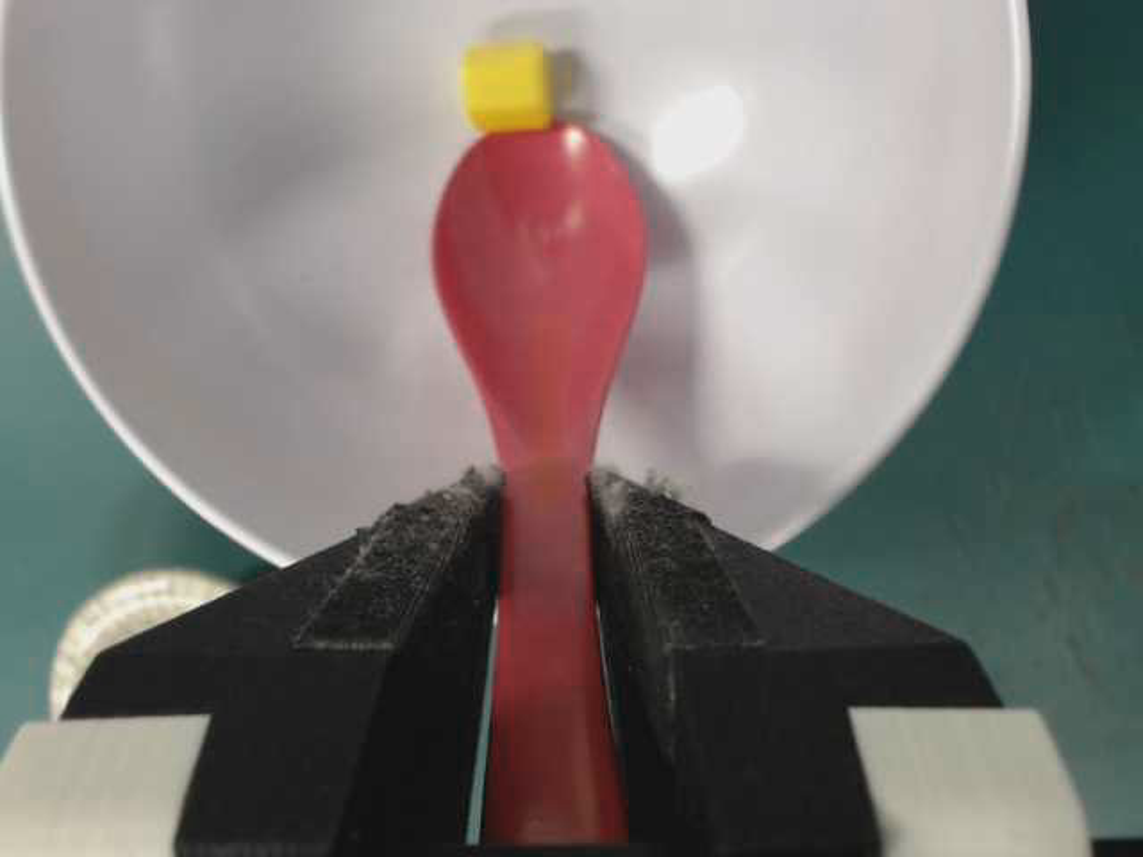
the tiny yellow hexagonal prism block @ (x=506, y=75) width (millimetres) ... 15
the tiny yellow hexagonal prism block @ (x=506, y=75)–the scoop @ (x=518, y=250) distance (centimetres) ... 3
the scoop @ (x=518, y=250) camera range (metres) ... 0.19
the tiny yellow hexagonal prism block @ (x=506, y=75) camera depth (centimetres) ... 20
